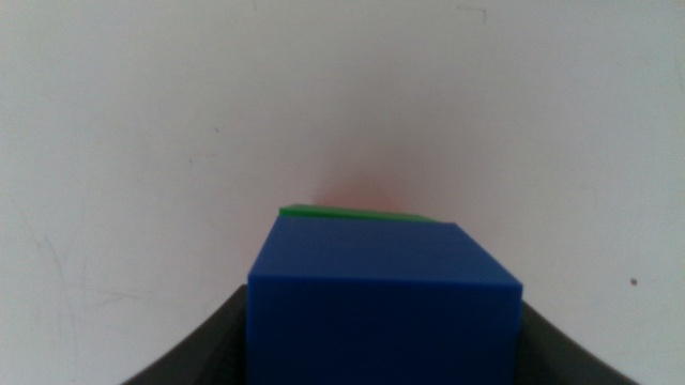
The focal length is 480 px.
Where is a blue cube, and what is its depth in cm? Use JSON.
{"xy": [383, 299], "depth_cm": 9.8}
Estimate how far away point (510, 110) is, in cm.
24.4
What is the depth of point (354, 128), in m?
0.240
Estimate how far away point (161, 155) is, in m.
0.236
